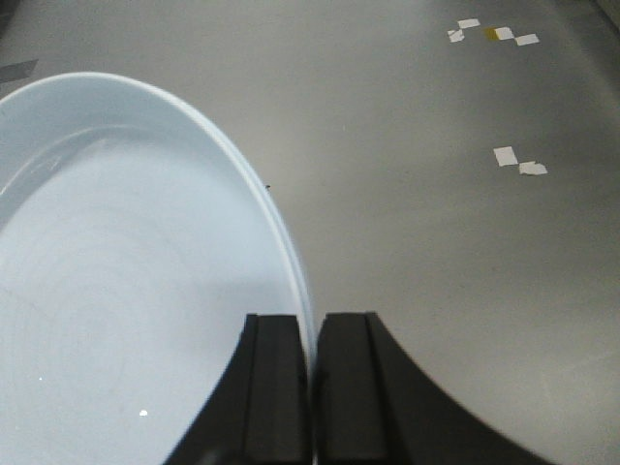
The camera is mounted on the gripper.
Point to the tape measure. The camera can't see the tape measure from here.
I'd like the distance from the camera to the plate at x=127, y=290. roughly 15.9 centimeters
